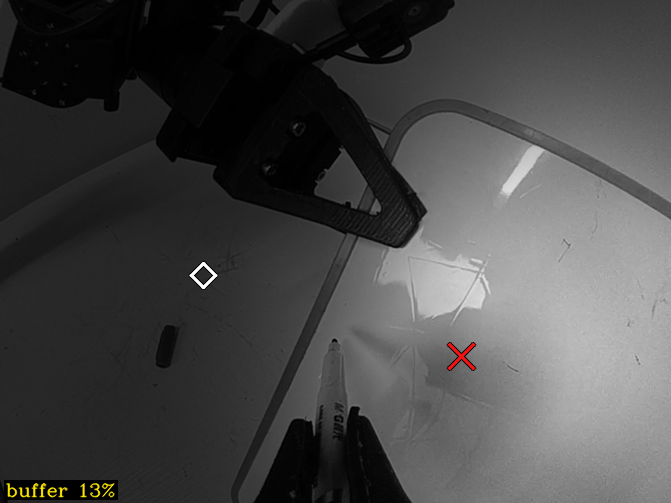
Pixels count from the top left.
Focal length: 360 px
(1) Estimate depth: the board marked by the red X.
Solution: 13.5 centimeters
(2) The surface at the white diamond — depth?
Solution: 37.9 centimeters
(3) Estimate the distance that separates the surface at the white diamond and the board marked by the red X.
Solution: 30.9 centimeters
